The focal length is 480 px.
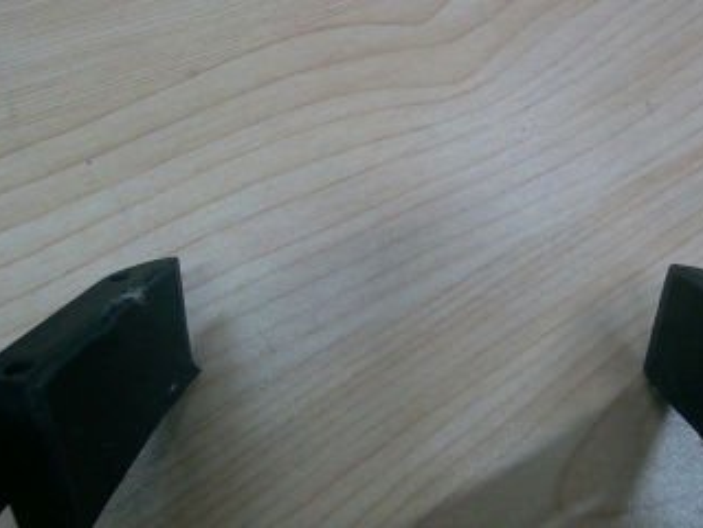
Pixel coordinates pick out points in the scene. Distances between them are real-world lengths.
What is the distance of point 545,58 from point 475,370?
0.090 meters

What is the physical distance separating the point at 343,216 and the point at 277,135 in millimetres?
29

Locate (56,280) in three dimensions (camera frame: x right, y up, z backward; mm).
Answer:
(-64, -4, -105)

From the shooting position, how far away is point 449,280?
102 millimetres

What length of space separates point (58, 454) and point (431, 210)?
82 mm

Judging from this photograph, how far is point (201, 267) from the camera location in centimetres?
10.5

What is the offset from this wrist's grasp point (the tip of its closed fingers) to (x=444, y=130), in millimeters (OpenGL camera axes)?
(8, 40, -7)

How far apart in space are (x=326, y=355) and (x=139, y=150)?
0.231 ft

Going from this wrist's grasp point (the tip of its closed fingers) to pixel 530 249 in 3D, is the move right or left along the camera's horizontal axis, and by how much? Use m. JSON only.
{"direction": "right", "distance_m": 0.024}

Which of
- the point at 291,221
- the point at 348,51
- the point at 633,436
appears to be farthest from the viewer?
the point at 348,51

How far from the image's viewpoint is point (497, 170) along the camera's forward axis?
113 mm

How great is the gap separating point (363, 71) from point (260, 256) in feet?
0.196

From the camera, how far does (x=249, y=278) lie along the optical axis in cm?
10.4

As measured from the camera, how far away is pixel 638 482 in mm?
84

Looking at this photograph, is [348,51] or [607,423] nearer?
[607,423]

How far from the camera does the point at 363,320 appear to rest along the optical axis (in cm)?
9.9

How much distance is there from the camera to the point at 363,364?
0.311 ft

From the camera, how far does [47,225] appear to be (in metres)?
0.111

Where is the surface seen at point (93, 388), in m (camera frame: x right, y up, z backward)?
(-0.033, -0.016, -0.063)

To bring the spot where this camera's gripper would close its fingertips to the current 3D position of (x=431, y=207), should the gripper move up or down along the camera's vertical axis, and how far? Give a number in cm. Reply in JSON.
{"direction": "up", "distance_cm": 1.9}

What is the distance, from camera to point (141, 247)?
10.8 centimetres

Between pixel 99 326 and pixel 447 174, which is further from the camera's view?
pixel 447 174

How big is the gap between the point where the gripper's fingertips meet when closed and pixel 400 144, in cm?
3.7

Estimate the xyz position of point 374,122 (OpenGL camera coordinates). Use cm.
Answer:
(0.6, 3.6, -12.0)

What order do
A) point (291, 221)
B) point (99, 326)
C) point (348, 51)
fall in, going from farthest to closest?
1. point (348, 51)
2. point (291, 221)
3. point (99, 326)

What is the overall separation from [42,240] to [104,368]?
61 mm
